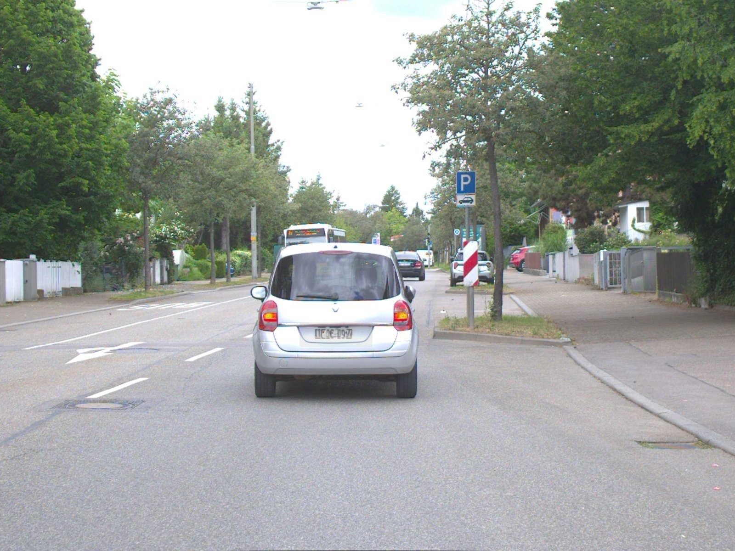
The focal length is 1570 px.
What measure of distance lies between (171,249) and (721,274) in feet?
146

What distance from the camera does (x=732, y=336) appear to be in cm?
2408

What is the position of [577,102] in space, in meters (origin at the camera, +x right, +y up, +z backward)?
(3.63, 2.97, -27.22)

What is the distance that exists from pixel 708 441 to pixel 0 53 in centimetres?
3969

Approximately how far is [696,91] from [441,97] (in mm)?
4275

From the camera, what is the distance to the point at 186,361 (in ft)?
71.5

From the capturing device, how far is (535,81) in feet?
86.3

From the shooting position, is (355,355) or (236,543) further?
(355,355)

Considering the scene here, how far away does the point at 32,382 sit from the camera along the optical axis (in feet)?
61.1

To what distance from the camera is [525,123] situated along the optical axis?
26.8m

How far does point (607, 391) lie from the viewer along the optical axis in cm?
1715

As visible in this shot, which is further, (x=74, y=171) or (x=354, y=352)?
(x=74, y=171)

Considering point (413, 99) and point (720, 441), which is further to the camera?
point (413, 99)

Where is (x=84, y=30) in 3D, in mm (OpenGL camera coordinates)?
(-9294, 7999, -51477)

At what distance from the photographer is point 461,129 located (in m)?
27.4

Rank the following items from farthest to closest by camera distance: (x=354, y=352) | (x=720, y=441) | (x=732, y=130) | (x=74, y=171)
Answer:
(x=74, y=171)
(x=732, y=130)
(x=354, y=352)
(x=720, y=441)

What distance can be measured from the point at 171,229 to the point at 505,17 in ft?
151

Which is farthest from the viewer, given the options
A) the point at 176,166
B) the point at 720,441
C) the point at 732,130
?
the point at 176,166

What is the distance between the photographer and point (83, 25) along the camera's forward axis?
5154 cm

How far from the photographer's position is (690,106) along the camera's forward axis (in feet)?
84.1

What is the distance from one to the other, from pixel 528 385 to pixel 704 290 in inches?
615

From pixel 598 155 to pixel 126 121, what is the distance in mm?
25373

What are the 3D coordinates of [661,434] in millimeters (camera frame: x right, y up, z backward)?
(2472, -1328, -13285)
